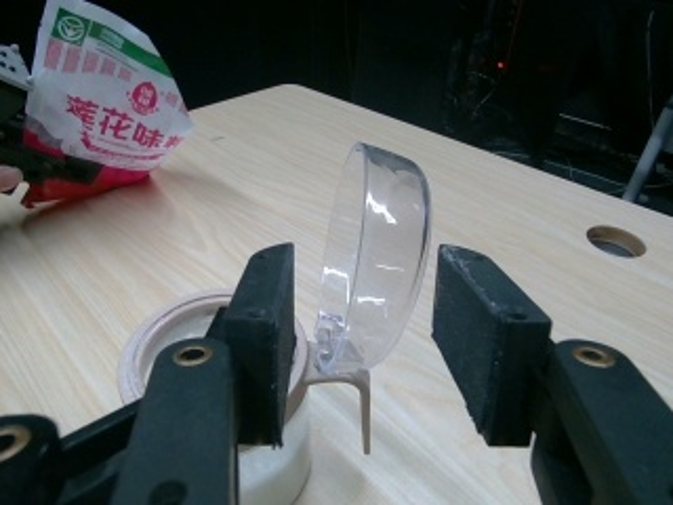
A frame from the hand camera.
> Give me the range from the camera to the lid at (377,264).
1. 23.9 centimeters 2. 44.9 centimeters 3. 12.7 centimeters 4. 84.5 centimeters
3. 12.7 centimeters
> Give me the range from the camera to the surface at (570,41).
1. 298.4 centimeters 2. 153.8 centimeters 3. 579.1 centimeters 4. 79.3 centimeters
2. 153.8 centimeters
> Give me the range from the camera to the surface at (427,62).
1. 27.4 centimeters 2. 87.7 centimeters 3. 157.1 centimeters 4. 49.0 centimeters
3. 157.1 centimeters
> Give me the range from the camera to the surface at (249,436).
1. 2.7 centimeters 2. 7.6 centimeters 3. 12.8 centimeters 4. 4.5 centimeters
2. 7.6 centimeters
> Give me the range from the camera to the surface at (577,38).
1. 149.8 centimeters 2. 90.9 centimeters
1. 149.8 centimeters
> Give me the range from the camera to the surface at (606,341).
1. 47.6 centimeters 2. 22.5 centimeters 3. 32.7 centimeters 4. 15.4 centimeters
3. 32.7 centimeters
